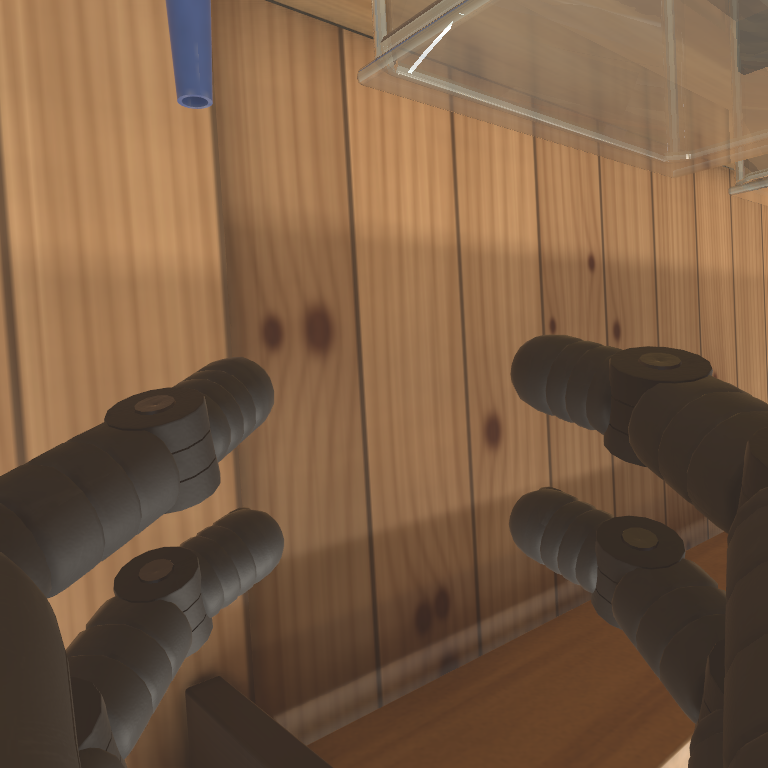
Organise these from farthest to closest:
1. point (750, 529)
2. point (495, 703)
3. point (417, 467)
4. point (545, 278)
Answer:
point (545, 278) > point (417, 467) > point (495, 703) > point (750, 529)

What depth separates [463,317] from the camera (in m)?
0.480

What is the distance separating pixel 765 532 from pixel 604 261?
584 millimetres

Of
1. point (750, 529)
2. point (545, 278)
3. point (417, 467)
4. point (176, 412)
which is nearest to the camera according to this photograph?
point (750, 529)

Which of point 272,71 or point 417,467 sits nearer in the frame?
point 272,71

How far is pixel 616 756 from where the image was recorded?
33.6cm

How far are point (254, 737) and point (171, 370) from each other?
174 mm

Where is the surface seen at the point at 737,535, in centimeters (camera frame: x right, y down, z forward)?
(4.0, 1.7, 7.1)

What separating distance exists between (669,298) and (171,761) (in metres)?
0.633

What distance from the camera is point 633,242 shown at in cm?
64.2

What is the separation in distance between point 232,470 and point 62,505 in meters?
0.259

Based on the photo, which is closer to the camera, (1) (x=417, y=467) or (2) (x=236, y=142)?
(2) (x=236, y=142)

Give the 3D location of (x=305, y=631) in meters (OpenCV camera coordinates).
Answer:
(-0.049, 0.154, 0.387)

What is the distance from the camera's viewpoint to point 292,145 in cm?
38.4

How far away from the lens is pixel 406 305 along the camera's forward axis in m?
0.443

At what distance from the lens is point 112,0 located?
29.9 cm

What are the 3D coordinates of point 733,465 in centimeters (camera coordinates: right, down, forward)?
(4.5, 1.1, 8.1)

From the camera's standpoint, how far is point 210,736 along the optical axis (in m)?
0.294

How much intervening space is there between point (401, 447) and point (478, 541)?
0.366 ft

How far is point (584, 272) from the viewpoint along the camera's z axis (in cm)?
58.5

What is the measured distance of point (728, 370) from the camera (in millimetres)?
787

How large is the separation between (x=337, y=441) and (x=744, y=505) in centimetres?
33.8

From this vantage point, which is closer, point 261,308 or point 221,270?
point 221,270
